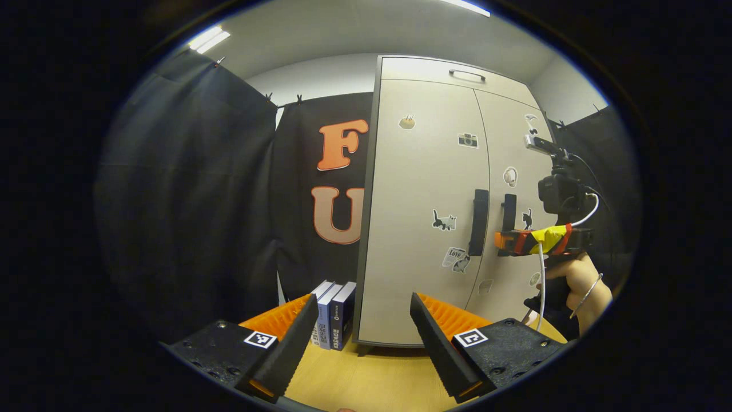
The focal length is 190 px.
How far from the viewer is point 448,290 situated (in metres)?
0.35

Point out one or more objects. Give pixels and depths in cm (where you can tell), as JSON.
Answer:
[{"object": "wooden tabletop", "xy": [366, 378]}, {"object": "shoe cabinet", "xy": [422, 218], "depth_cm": 36.6}]

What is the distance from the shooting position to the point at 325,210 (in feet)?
3.15

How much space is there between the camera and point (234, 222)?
73.4 cm

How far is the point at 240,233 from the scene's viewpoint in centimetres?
77.0

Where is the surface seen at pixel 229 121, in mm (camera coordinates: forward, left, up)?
(620, 671, 488)

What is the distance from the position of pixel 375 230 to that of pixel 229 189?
75.7cm

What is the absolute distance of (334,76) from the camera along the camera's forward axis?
42.75 inches

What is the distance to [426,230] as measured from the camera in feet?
1.20

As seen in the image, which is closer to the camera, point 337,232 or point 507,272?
point 507,272

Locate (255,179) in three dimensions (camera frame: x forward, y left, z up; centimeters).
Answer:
(87.7, 61.1, 18.3)

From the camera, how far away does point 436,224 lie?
14.19 inches

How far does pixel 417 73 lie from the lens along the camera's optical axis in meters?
0.38

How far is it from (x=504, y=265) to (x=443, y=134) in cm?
37.2

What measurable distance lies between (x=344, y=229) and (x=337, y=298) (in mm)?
518

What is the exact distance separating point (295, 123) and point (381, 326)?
4.098 ft

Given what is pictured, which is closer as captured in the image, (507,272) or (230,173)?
(507,272)

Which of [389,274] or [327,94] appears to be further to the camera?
[327,94]
